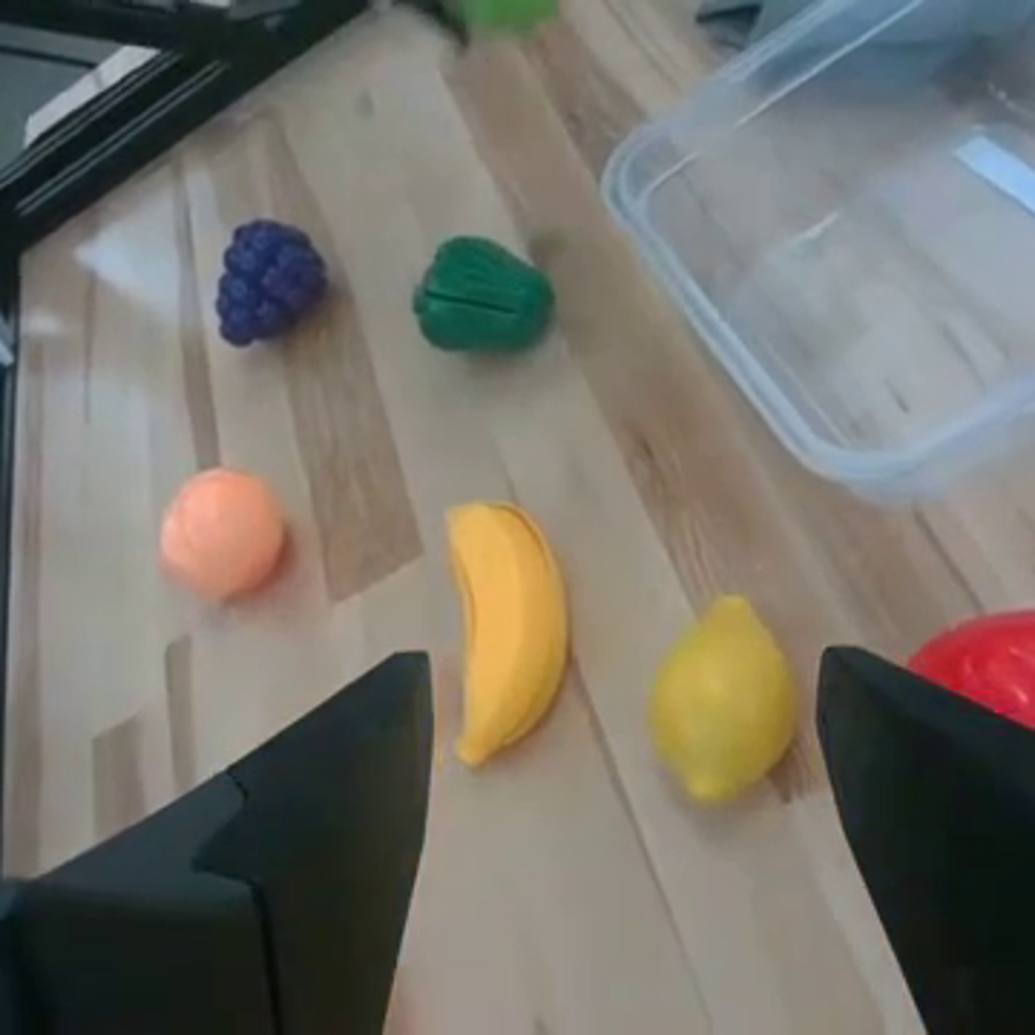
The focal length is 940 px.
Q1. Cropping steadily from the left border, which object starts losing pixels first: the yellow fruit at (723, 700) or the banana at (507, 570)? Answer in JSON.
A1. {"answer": "the banana"}

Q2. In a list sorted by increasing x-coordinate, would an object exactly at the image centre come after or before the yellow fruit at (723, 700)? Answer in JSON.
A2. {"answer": "before"}

